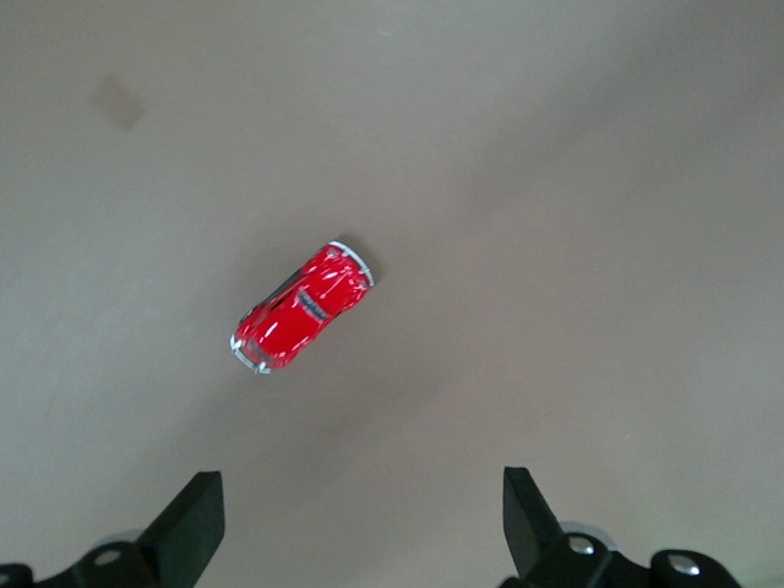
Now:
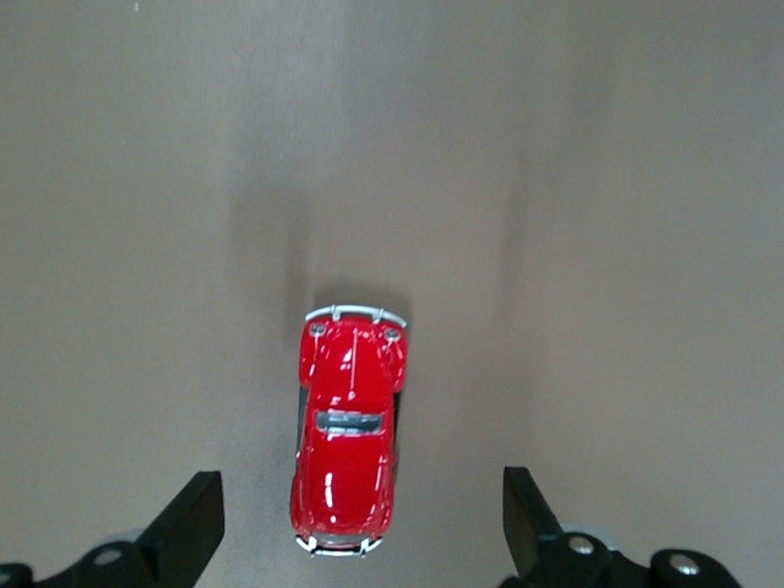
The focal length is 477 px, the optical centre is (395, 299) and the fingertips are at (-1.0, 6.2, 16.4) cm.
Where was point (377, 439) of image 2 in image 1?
[316, 326]
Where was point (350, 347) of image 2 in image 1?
[340, 274]
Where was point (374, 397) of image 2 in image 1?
[332, 306]
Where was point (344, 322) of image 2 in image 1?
[346, 260]
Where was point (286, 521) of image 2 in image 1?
[234, 322]
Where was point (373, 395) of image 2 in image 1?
[332, 304]
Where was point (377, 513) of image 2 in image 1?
[282, 359]
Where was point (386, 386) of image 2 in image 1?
[340, 306]
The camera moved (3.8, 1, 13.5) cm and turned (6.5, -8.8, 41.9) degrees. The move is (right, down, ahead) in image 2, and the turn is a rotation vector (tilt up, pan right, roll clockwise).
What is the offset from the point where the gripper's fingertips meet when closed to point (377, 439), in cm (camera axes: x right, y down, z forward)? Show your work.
Same point in image 1: (316, 326)
Lens distortion: small
With the camera's turn undone = (316, 326) rotated by (-6.5, 8.8, -41.9) degrees = (441, 397)
Disparity in x = 441 - 377 = 64 px
Pixels from centre = 441 - 395 = 46 px
Depth = (focal length * move right - pixels from centre * move ahead) / disparity = (477 * 3.8 - 46 * 13.5) / 64 = (1812.6 - 621) / 64 = 1191.6 / 64 = 18.6 cm
Right of the camera = (x - centre x) * depth / focal length = (377 - 395) * 18.6 / 477 = -0.7 cm
Down from the camera = (y - centre y) * depth / focal length = (439 - 299) * 18.6 / 477 = 5.5 cm
From the fingertips = (right, down, depth) - fingertips = (-0.7, 5.5, 18.6) - (-1.0, 6.2, 16.4) = (0.3, -0.7, 2.2) cm
If I closed now, would that point be between the fingertips? no
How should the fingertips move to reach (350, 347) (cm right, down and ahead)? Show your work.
Same point in image 1: (340, 274)
Lens distortion: small
With the camera's turn undone = (340, 274) rotated by (-6.5, 8.8, -41.9) degrees = (424, 341)
Disparity in x = 424 - 350 = 74 px
Pixels from centre = 424 - 395 = 29 px
Depth = (focal length * move right - pixels from centre * move ahead) / disparity = (477 * 3.8 - 29 * 13.5) / 74 = (1812.6 - 391.5) / 74 = 1421.1 / 74 = 19.2 cm
Right of the camera = (x - centre x) * depth / focal length = (350 - 395) * 19.2 / 477 = -1.8 cm
Down from the camera = (y - centre y) * depth / focal length = (347 - 299) * 19.2 / 477 = 1.9 cm
From the fingertips = (right, down, depth) - fingertips = (-1.8, 1.9, 19.2) - (-1.0, 6.2, 16.4) = (-0.8, -4.3, 2.8) cm
If I closed now, would that point be between the fingertips? no
